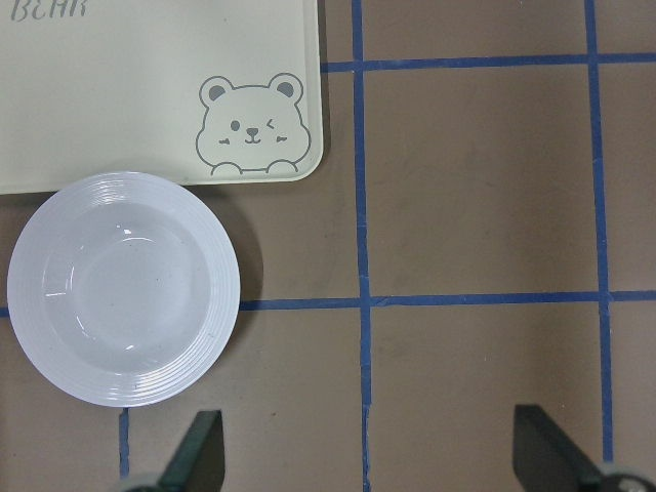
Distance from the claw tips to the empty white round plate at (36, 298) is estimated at 16.5 in.
